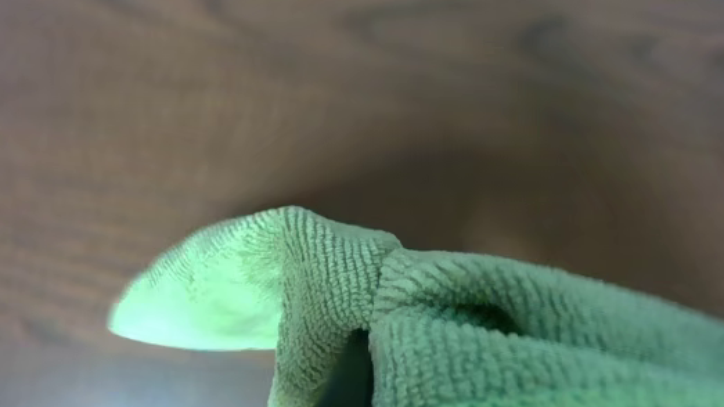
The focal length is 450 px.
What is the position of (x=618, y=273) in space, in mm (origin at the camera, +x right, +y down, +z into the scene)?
(178, 49, 304)

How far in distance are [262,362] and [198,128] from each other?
158 millimetres

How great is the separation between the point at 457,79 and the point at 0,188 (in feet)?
1.02

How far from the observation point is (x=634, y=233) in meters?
0.31

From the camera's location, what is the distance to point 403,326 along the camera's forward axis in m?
0.08

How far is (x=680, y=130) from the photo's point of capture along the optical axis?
336 millimetres

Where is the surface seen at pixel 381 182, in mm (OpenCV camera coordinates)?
(14, -15, 307)

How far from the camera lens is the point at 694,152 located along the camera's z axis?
1.091 ft

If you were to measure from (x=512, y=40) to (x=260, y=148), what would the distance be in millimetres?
210

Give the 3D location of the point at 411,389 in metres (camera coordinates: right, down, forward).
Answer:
(0.007, 0.027, 0.066)

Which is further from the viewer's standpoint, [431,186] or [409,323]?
[431,186]

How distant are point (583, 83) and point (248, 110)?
25.3cm

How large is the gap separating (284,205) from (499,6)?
9.11 inches

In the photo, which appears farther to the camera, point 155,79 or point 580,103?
point 580,103

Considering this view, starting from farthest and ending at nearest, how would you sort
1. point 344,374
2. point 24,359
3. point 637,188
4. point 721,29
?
point 721,29
point 637,188
point 24,359
point 344,374

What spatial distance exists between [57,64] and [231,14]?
0.12 m

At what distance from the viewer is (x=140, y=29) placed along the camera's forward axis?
320 millimetres

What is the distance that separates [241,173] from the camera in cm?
30.1

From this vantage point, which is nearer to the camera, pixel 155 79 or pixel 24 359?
pixel 24 359

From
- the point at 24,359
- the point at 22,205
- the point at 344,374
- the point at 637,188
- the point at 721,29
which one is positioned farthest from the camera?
the point at 721,29

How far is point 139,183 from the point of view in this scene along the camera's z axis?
0.29m

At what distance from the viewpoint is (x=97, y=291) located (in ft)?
0.91

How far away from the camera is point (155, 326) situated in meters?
0.26
